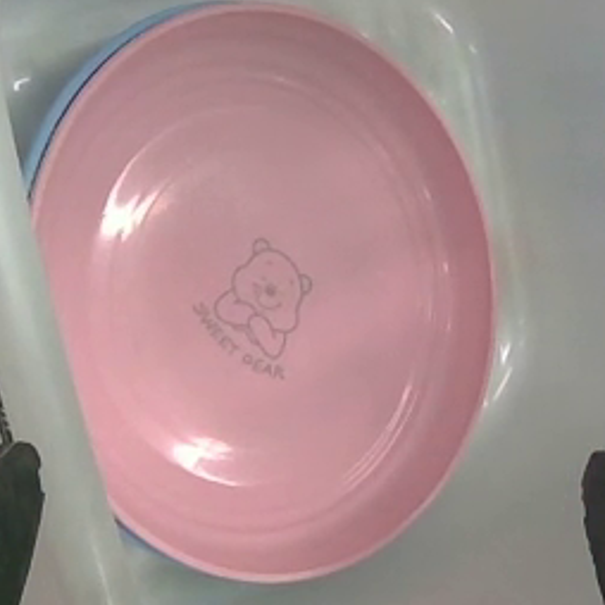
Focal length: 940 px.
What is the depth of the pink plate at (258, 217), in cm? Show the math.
Real span ≈ 20.0 cm
Edges: (201, 9), (350, 563)
Apparent span = √((350 − 201)² + (563 − 9)²) = 574 px
Distance = focal length × real span ÷ apparent span = 940 × 20.0 ÷ 574 = 32.8 cm
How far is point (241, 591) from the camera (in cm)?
36.1
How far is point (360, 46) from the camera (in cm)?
34.2
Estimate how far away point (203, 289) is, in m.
0.326
